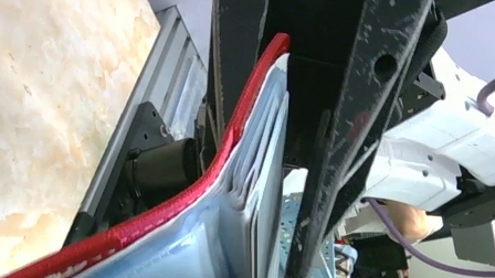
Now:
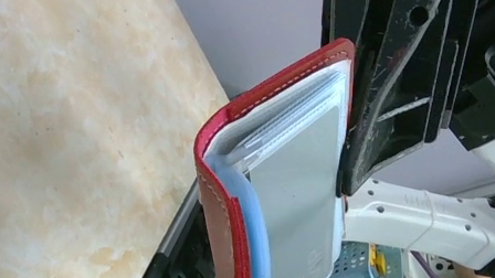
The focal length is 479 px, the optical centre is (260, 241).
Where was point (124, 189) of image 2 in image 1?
[34, 135]
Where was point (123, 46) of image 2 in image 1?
out of view
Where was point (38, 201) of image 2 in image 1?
out of view
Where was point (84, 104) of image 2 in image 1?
out of view
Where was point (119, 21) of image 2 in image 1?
out of view
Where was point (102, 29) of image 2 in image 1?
out of view
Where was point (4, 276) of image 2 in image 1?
out of view
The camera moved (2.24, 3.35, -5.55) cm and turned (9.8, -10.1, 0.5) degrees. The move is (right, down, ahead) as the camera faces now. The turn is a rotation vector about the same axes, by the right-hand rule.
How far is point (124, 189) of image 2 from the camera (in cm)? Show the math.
In image 1: (34, 135)
Lens distortion: small
Corrected for the turn = (34, 135) rotated by (-9.8, 10.1, -0.5) degrees = (133, 224)
Disparity in y = 224 - 189 = 35 px
Pixels from centre = 224 - 241 = -17 px
Depth = (focal length × move down - pixels from centre × move ahead) / disparity = (479 × 3.35 - (-17) × (-5.55)) / 35 = (1604.65 - 94.35) / 35 = 1510.3 / 35 = 43.2 cm
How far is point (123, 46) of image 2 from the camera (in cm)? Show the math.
In image 1: out of view, so can't triangulate
Depth by eye ≈ 48.5 cm
